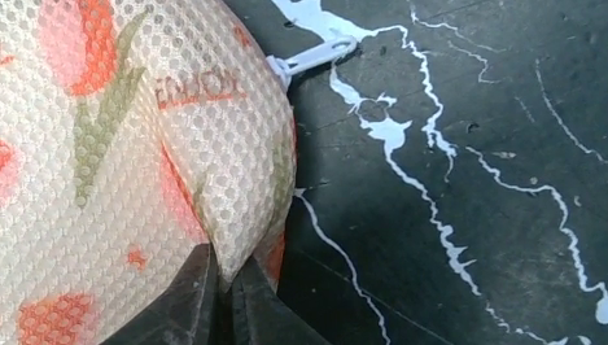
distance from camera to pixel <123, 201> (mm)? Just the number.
143

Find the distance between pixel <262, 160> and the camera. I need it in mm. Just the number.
126

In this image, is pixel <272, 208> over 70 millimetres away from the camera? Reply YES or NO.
YES

